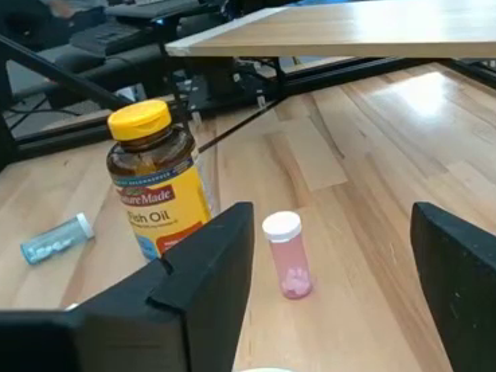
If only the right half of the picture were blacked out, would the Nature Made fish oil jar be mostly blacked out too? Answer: no
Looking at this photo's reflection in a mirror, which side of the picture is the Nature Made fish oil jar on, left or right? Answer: right
